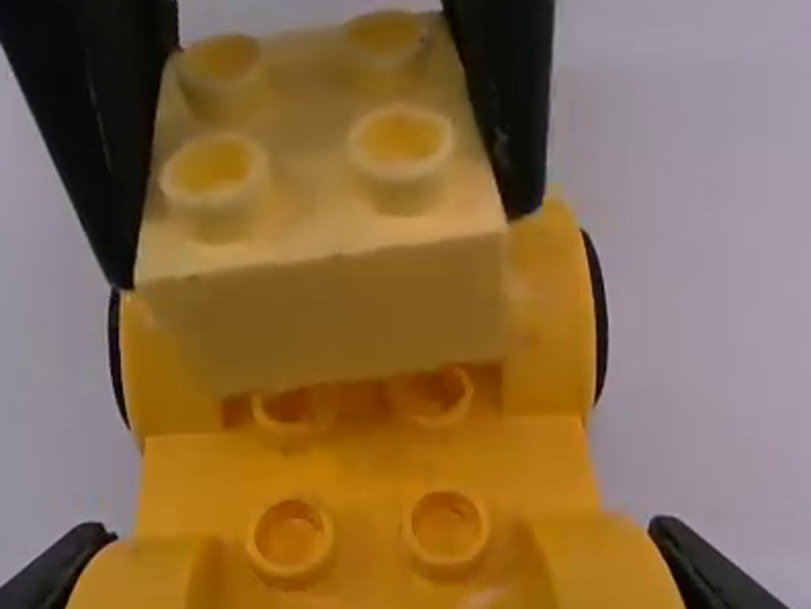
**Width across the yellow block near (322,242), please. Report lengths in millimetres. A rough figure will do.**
32 mm

